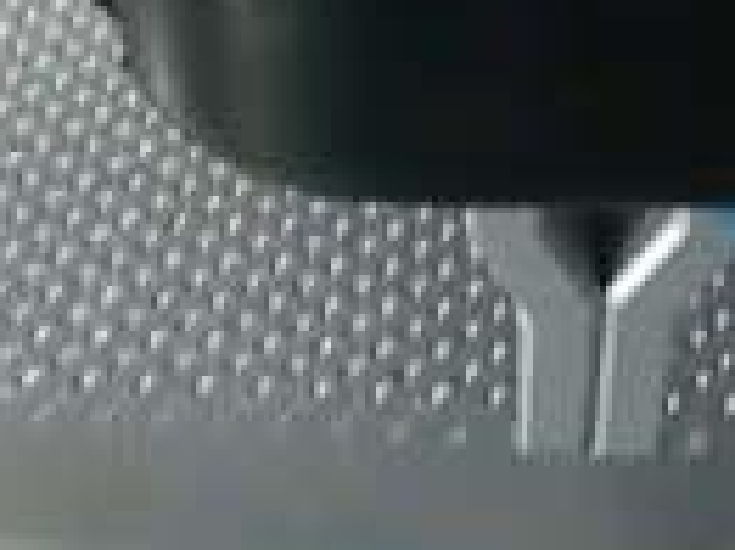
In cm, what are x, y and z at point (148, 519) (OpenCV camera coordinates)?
(-6.9, 7.8, 54.3)

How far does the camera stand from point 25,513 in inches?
21.48

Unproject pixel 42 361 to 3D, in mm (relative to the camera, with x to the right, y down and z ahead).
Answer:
(-111, 30, 592)

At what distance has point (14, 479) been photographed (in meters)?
0.56

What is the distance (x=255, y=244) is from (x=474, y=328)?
0.298 feet

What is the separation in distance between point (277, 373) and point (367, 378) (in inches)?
1.22

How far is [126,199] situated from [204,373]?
3.75 inches

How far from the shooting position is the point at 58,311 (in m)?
0.61

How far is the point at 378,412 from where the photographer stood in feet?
1.88

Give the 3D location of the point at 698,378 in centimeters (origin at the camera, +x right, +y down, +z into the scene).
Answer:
(11.4, 3.6, 58.1)

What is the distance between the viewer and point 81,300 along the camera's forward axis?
614 millimetres

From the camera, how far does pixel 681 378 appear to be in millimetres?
581

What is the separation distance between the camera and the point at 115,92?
0.70m

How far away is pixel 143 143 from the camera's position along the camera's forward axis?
67.4 cm

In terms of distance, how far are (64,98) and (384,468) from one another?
0.758ft

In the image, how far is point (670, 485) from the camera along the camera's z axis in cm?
54.8
